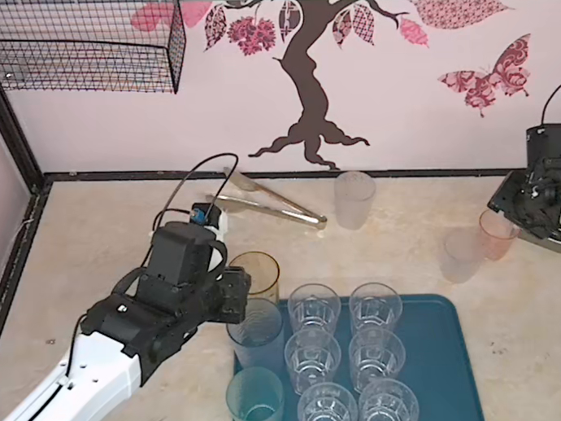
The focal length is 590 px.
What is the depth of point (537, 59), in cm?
109.9
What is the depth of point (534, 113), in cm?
120.0
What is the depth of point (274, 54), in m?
1.066
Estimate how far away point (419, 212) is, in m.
1.173
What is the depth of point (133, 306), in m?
0.579
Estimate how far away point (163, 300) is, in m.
0.609
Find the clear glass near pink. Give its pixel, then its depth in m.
(315, 307), 1.008 m
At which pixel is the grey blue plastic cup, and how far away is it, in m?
(254, 344), 0.926 m
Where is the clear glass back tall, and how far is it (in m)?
(354, 190), 1.123 m
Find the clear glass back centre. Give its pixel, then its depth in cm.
(388, 410), 89.8 cm
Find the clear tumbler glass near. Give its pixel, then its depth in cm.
(372, 354), 94.2 cm
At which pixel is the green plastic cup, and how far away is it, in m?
(254, 395), 0.868 m
